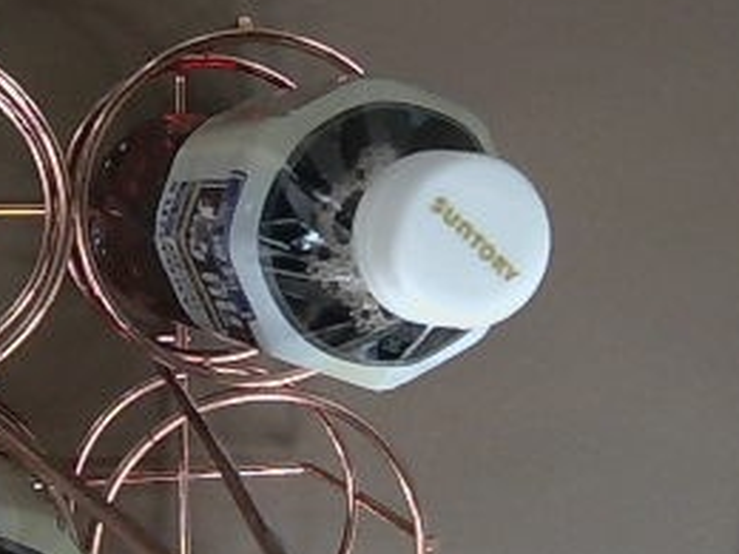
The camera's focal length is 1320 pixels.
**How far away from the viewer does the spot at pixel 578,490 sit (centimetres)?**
47.5

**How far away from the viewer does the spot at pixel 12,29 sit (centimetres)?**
40.9

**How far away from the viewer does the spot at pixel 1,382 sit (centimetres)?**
41.8

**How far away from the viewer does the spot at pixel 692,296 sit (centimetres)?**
47.9

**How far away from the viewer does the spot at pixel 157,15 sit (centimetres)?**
42.0

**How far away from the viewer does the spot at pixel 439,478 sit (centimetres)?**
46.1

